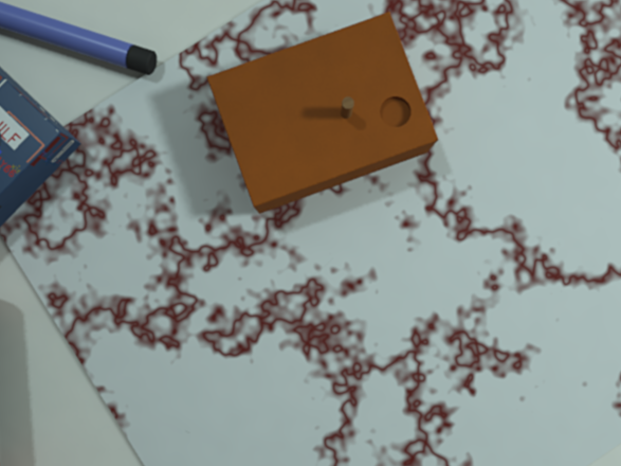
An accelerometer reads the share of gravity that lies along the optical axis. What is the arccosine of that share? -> 5°
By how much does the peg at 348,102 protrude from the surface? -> 0.8 in
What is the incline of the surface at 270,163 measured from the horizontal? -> 0°
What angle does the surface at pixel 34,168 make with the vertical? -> 1°
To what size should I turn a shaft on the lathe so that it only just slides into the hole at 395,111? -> 0.7 in
